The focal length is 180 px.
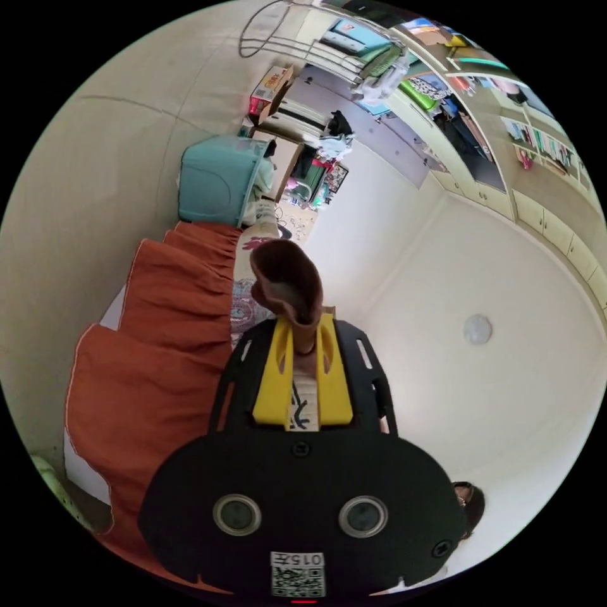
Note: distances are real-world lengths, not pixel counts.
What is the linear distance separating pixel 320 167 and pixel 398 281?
194.7 cm

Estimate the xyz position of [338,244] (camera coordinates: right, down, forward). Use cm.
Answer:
(46.0, -89.8, 233.6)

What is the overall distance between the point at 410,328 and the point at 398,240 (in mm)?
1285

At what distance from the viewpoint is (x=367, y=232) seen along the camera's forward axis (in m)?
2.216

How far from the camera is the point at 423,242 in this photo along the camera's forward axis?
6.799 feet

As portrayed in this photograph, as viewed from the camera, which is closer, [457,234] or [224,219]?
[224,219]

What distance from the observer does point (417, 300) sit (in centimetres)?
217.1

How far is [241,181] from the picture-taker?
0.449 meters

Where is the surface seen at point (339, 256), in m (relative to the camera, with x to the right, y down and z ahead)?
(0.494, -0.772, 2.496)

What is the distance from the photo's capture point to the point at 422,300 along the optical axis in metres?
2.099

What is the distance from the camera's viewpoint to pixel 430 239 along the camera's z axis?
1980 millimetres

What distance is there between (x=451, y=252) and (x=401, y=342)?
1.427 meters

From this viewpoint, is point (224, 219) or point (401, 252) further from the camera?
point (401, 252)

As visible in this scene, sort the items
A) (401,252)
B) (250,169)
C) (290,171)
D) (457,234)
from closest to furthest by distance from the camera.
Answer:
(250,169)
(290,171)
(457,234)
(401,252)

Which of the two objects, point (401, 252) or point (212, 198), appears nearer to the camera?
point (212, 198)

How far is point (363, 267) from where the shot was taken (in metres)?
2.634

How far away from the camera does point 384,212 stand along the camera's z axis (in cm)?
199.7

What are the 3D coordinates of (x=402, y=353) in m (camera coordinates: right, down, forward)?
(1.425, 0.653, 2.328)

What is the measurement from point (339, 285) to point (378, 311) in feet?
2.579

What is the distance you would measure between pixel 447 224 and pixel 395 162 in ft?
3.462

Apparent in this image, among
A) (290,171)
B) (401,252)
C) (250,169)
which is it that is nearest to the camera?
(250,169)

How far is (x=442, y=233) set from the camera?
5.931 ft

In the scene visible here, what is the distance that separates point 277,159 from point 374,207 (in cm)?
145.4
